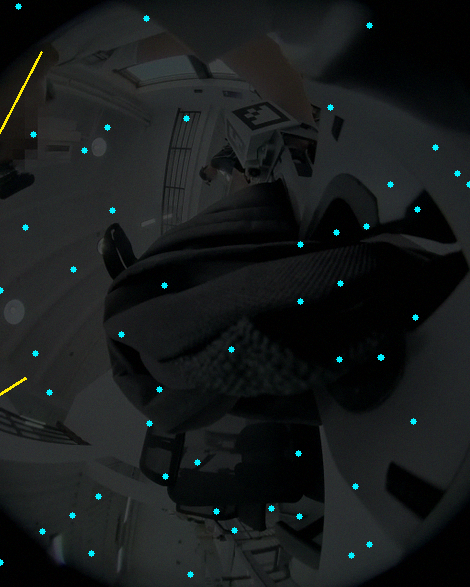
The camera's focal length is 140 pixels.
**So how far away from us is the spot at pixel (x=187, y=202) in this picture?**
3.71m

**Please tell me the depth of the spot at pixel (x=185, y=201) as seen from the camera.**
3.70m

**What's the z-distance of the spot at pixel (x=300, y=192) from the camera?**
0.11m

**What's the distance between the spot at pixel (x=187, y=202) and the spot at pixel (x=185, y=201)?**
0.07m

